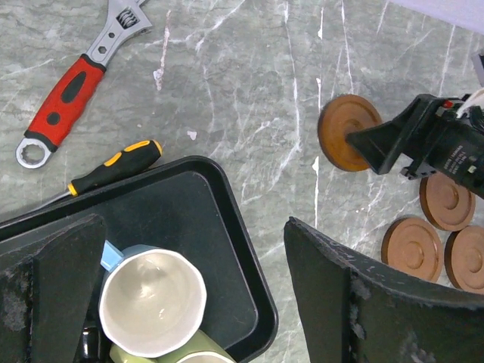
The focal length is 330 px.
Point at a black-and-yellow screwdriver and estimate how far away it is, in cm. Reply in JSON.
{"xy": [113, 166], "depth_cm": 33.8}
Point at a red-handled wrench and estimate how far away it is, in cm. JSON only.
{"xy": [69, 98], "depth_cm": 33.9}
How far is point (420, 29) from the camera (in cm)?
53.7
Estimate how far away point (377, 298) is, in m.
0.07
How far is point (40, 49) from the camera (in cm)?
35.0
